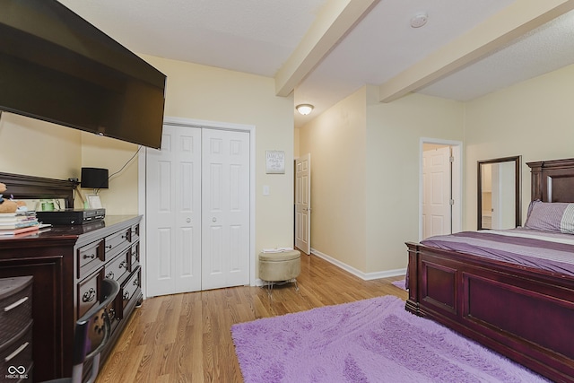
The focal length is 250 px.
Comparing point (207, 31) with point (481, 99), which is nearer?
point (207, 31)

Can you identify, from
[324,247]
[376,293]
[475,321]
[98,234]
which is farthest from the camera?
[324,247]

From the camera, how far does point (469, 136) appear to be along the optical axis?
167 inches

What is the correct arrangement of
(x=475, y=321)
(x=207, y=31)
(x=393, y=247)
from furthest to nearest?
1. (x=393, y=247)
2. (x=207, y=31)
3. (x=475, y=321)

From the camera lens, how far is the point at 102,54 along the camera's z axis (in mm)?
1710

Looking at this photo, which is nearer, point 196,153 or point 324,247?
point 196,153

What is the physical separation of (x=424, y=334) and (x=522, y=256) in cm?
94

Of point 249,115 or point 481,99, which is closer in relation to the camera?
point 249,115

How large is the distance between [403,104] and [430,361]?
3327 mm

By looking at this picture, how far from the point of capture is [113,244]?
6.12 ft

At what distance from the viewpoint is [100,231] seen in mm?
1547

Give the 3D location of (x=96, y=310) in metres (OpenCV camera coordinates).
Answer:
(-0.54, 0.34, 0.71)

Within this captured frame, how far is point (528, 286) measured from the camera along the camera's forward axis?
1.62 m

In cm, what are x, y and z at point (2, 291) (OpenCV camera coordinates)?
(-114, 40, 102)

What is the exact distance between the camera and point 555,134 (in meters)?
3.22

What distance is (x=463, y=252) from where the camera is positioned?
2023mm

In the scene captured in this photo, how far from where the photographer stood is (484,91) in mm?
3850

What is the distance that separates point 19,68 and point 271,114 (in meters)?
2.38

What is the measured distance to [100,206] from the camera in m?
2.54

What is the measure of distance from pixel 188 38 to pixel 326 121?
2.76m

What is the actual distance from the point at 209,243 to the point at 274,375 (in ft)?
5.95

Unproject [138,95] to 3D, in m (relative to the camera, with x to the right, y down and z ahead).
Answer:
(-1.21, -0.78, 2.07)

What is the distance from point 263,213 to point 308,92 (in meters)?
2.02
